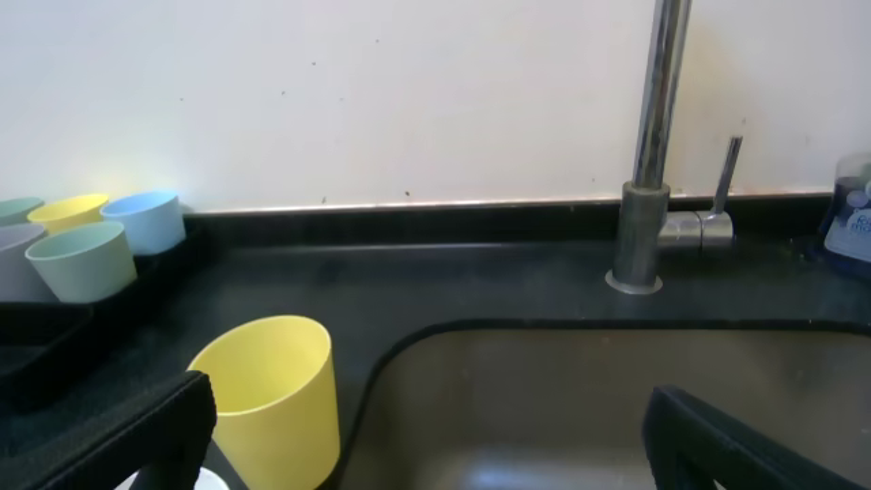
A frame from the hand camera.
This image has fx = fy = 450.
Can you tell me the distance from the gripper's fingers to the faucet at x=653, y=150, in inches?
12.6
